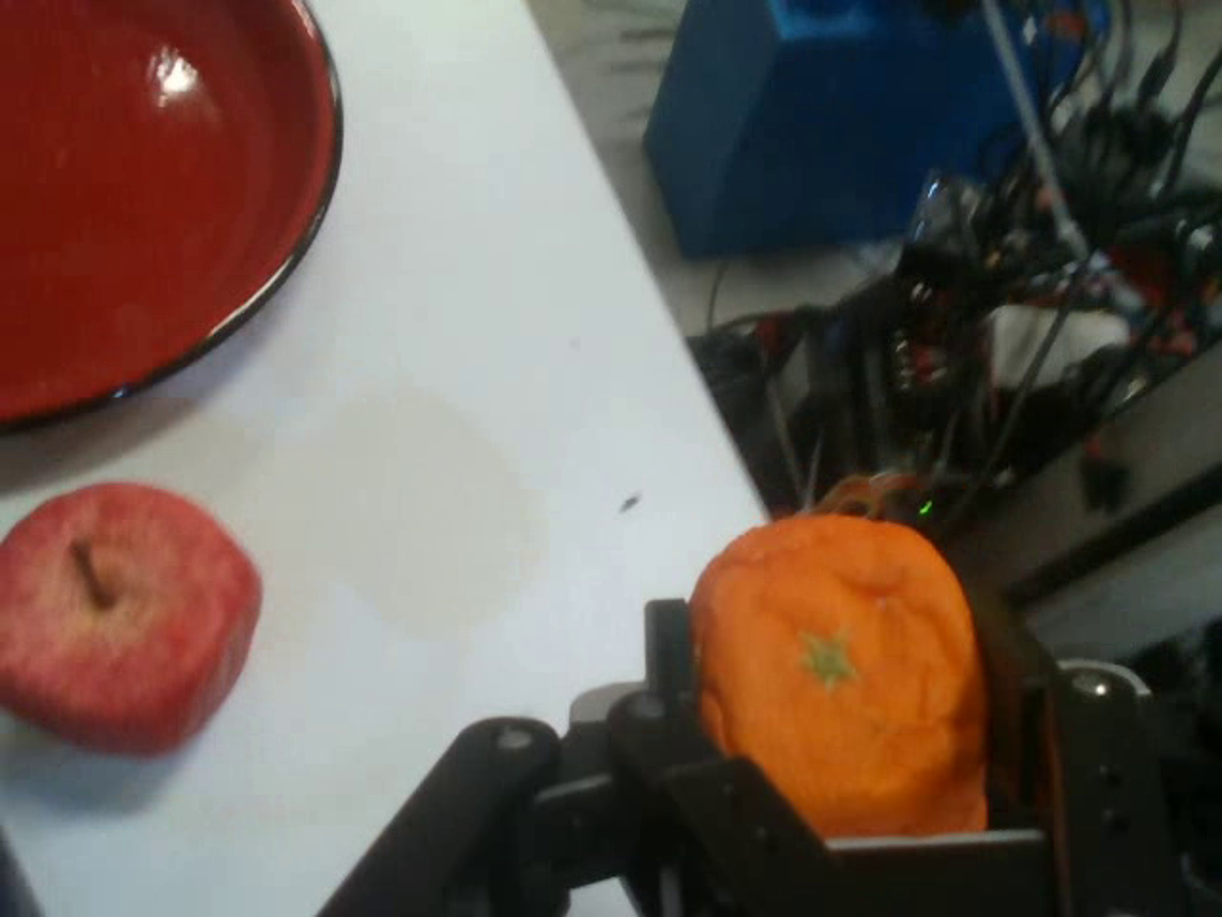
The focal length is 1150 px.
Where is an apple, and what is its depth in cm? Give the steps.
Position in the image: (117, 612)
Edges: (130, 484), (130, 753)
Apparent span = 753 - 484 = 269 px
Real span ≈ 6.9 cm
Depth = focal length × real span / apparent span = 1150 × 6.9 / 269 = 29.5 cm
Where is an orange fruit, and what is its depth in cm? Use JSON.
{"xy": [839, 669], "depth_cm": 15.7}
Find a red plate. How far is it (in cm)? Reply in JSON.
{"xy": [134, 191], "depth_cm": 40.5}
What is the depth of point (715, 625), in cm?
16.5
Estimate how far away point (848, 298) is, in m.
0.776
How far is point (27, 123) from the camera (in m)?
0.408
